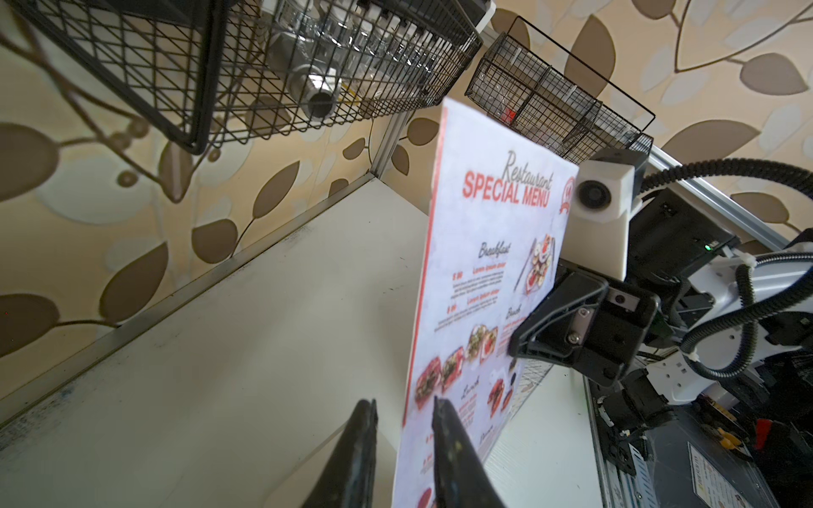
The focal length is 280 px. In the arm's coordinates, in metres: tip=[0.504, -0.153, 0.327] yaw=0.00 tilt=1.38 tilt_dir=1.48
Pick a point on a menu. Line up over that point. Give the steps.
Menu: at (492, 263)
Spot straight below the gripper: (402, 416)
Offset right in the picture: about 0.026 m
Offset up in the picture: about 0.048 m
Picture right, in the arm's axes = (cos(yaw), sin(yaw)) = (cos(0.00), sin(0.00)) = (1.000, 0.000)
Picture up, in the arm's axes = (-sin(yaw), cos(yaw)) = (0.000, 1.000)
Move = offset right * picture right + offset up * picture up = 0.026 * (1.000, 0.000) + 0.048 * (0.000, 1.000) = (0.026, 0.048) m
New position = tip + move = (0.504, -0.153) + (0.026, 0.048) = (0.530, -0.105) m
Length of the move = sqrt(0.026^2 + 0.048^2) = 0.055 m
Lined up before moving (within 0.02 m)? 0.055 >= 0.02, so no
